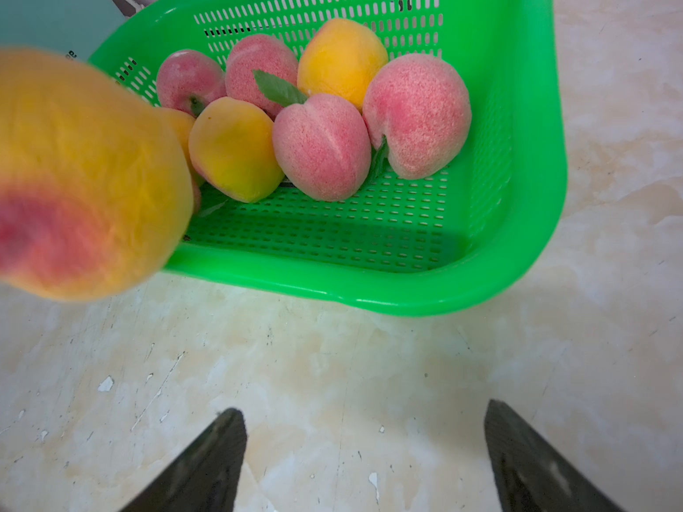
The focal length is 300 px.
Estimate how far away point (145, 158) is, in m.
0.13
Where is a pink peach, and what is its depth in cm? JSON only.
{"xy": [319, 138], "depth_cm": 20.2}
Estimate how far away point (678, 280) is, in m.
0.18
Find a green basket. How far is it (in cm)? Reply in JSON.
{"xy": [419, 247], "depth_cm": 22.4}
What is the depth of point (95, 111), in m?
0.12
